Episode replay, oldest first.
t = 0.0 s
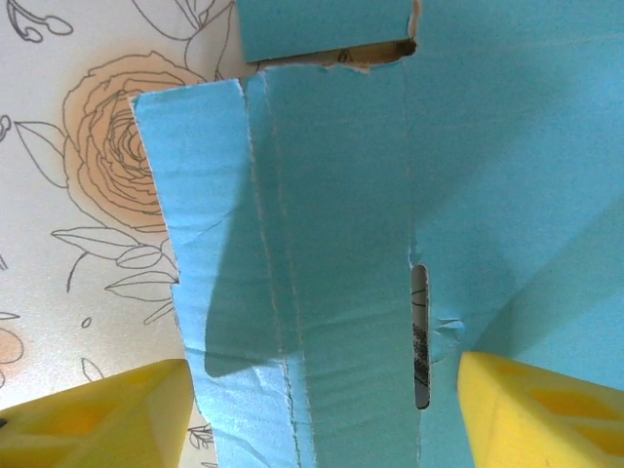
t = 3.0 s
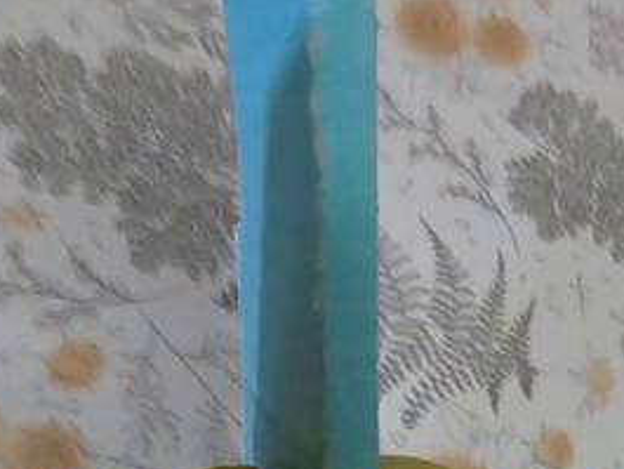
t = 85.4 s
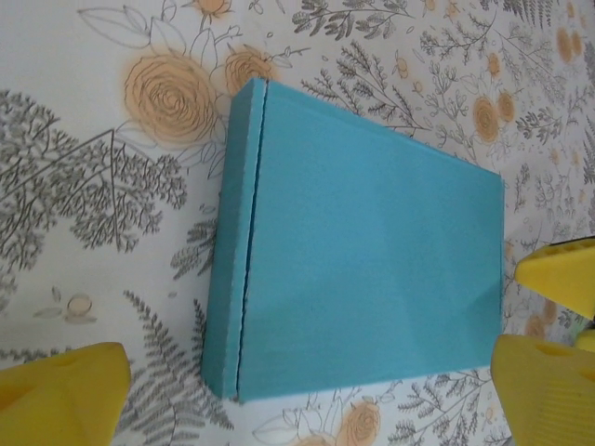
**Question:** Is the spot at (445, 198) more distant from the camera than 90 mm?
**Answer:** Yes.

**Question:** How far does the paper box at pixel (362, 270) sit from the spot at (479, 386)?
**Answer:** 181 mm.

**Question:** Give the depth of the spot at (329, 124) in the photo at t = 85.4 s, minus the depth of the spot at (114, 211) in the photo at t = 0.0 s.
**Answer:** 80 mm.

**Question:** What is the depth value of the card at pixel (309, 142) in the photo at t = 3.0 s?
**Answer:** 73 mm.

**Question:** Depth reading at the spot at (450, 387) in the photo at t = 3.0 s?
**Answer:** 429 mm.

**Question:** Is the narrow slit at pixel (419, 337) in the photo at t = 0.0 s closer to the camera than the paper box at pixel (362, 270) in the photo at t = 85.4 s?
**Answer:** Yes.

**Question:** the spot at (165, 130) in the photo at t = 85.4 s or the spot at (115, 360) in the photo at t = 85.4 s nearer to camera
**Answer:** The spot at (115, 360) in the photo at t = 85.4 s.

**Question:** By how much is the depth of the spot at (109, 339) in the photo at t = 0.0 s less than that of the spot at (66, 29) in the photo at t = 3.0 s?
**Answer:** 324 mm.

